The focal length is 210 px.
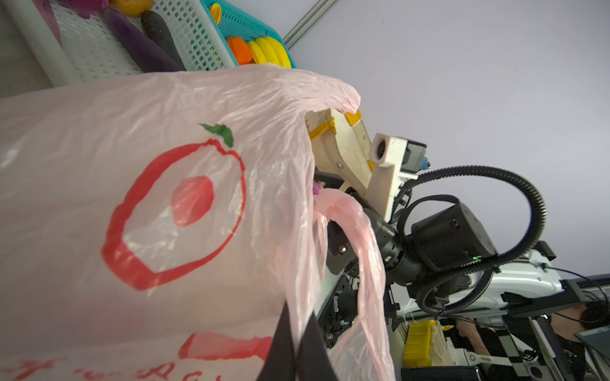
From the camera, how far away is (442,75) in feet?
2.024

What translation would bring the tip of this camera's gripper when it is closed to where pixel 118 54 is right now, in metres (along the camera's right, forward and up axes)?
(-0.279, 0.238, 0.244)

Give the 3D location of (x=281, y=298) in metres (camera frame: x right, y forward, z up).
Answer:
(-0.008, 0.097, -0.047)

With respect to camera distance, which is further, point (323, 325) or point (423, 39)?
point (423, 39)

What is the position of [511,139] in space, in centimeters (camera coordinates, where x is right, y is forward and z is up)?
(57.1, 57.7, 12.2)

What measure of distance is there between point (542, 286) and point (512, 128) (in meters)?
0.451

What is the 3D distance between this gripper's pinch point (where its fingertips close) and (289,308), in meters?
0.017

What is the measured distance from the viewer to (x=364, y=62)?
69.7 centimetres

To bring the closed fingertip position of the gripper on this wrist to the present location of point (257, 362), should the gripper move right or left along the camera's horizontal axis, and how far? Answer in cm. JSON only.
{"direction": "left", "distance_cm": 1.9}

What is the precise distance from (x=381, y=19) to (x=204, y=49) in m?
0.547

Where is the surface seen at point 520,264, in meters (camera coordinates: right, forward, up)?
(0.325, 0.315, -0.105)

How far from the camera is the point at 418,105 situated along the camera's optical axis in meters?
0.657

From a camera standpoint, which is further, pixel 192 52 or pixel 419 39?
pixel 419 39

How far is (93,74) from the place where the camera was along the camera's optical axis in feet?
0.957

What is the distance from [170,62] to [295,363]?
0.426 m

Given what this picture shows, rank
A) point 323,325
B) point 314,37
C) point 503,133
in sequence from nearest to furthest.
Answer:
1. point 323,325
2. point 503,133
3. point 314,37

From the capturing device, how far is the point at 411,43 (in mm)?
633

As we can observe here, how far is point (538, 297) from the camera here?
31.8 cm

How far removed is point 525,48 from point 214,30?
2.397 ft

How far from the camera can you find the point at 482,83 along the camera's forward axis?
0.581 m

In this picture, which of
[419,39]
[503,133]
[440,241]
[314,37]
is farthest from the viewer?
[314,37]

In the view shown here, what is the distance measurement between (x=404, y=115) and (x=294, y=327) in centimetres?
73.8

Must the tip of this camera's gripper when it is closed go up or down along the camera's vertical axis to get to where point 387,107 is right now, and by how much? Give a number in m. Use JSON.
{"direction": "up", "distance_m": 0.293}

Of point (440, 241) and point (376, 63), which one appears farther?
point (376, 63)

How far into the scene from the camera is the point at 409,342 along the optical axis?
0.766m

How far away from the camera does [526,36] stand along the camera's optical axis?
0.526 meters
